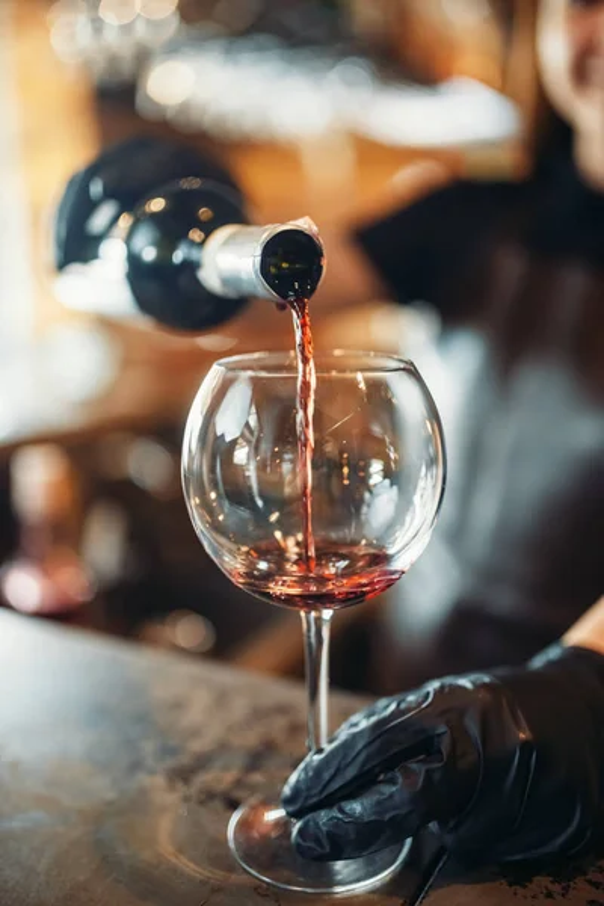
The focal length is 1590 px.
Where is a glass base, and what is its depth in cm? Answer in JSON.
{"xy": [293, 870], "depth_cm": 59.4}
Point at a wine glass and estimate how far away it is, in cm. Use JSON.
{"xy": [346, 529], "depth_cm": 63.7}
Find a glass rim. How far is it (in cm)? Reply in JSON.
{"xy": [320, 361], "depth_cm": 64.3}
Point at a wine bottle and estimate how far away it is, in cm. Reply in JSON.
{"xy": [172, 242], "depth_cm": 74.6}
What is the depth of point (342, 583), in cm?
61.9
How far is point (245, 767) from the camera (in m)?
0.672
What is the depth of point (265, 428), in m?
0.609
